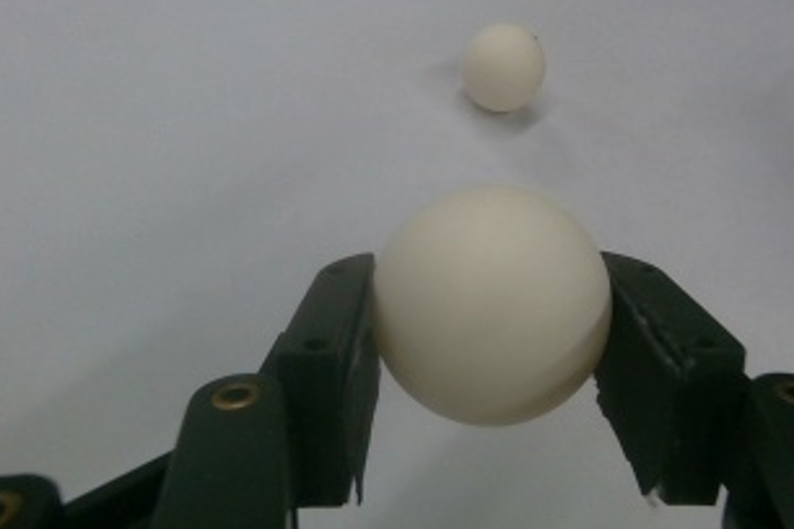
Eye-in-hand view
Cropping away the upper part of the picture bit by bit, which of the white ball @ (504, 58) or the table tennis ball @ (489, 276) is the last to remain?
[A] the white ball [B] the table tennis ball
[B]
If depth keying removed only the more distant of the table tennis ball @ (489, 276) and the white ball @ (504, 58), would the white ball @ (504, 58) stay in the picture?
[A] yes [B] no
[B]
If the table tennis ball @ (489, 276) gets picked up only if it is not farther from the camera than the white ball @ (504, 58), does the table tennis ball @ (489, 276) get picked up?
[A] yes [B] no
[A]
